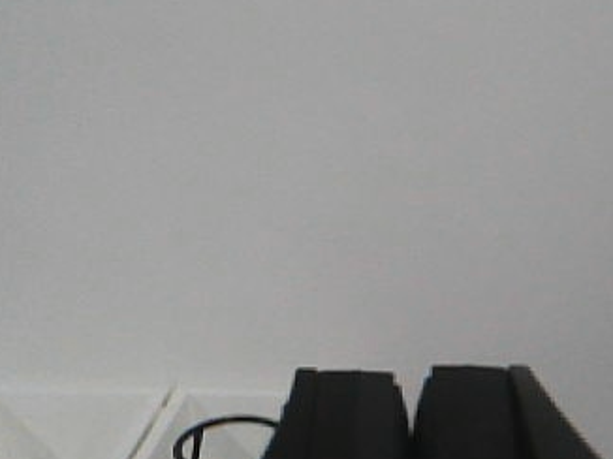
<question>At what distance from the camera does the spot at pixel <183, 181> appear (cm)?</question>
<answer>75.2 centimetres</answer>
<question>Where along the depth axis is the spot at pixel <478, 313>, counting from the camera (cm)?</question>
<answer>75.2 centimetres</answer>
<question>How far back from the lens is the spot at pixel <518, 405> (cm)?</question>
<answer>10.6 centimetres</answer>
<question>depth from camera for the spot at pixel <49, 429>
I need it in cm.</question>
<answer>80.9 centimetres</answer>
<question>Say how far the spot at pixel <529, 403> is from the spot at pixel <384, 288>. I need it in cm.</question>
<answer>65.1 centimetres</answer>
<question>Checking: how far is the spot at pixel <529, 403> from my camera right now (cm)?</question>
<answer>10.7 centimetres</answer>
